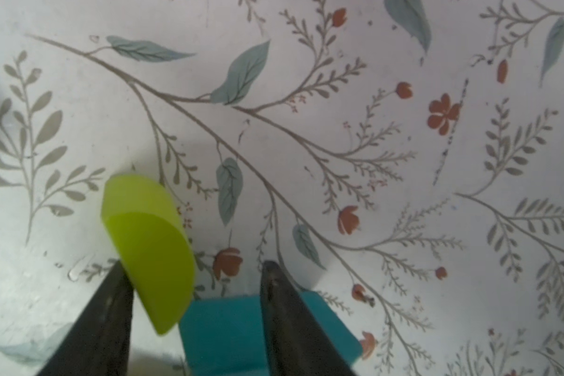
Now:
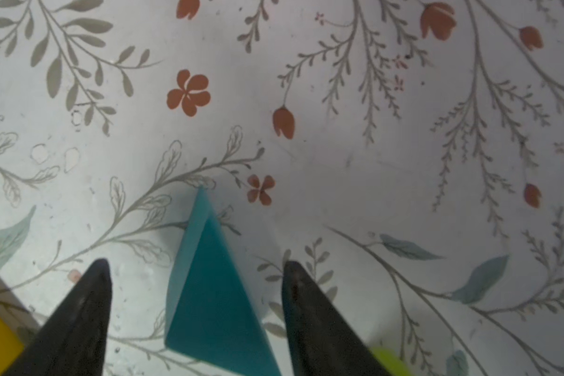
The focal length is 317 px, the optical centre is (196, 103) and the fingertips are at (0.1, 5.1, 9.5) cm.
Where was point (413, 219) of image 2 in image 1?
[146, 11]
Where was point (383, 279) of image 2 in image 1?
[121, 91]
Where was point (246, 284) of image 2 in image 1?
out of view
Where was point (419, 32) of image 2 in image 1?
out of view
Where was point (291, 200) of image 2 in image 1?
out of view
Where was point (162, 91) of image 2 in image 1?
out of view
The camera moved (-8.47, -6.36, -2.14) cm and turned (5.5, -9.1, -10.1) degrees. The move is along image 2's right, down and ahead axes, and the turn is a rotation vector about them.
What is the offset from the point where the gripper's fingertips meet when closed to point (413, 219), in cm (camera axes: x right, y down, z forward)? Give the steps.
Same point in image 1: (146, 11)
Lens distortion: small
Corrected for the turn = (146, 11) rotated by (-5.5, 9.1, 10.1) degrees = (211, 41)
Disparity in x = 211 - 413 = -202 px
Pixels from centre = 211 - 196 = 15 px
Depth = (focal length * move right - pixels from centre * move ahead) / disparity = (317 * (-8.47) - 15 * (-2.14)) / (-202) = (-2684.99 - (-32.1)) / (-202) = -2652.89 / (-202) = 13.1 cm
Right of the camera: about 9.0 cm
Down from the camera: about 4.5 cm
From the fingertips = (right, down, depth) - fingertips = (9.0, 4.5, 13.1) - (0.1, 5.1, 9.5) = (8.9, -0.6, 3.6) cm
If I closed now, would that point be between the fingertips? no
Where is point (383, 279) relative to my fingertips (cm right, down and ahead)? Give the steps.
Same point in image 1: (121, 91)
Lens distortion: small
Corrected for the turn = (121, 91) rotated by (-5.5, 9.1, 10.1) degrees = (173, 113)
Disparity in x = 173 - 383 = -210 px
Pixels from centre = 173 - 196 = -23 px
Depth = (focal length * move right - pixels from centre * move ahead) / disparity = (317 * (-8.47) - (-23) * (-2.14)) / (-210) = (-2684.99 - 49.22) / (-210) = -2734.21 / (-210) = 13.0 cm
Right of the camera: about 7.7 cm
Down from the camera: about 6.7 cm
From the fingertips = (right, down, depth) - fingertips = (7.7, 6.7, 13.0) - (0.1, 5.1, 9.5) = (7.6, 1.6, 3.5) cm
If I closed now, would that point be between the fingertips? no
